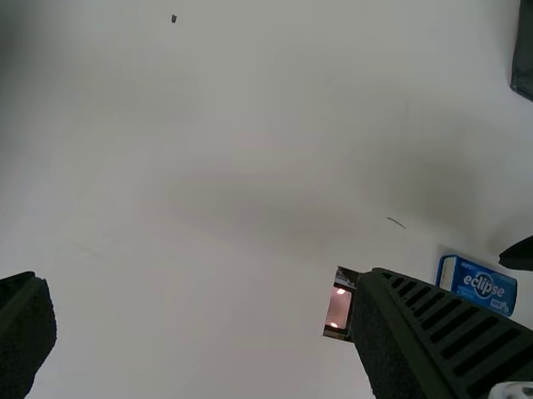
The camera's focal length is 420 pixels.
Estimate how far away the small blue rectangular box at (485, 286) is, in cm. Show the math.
Physical size ≈ 7.9 cm
Edge pixels: (439, 268), (515, 299)
Size in the image = √((515 − 439)² + (299 − 268)²) = 82 px
Distance from the camera = focal length × physical size / size in the image = 420 × 7.9 / 82 = 40.5 cm
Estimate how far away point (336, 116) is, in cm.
36.4
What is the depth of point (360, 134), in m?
0.371
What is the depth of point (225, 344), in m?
0.312
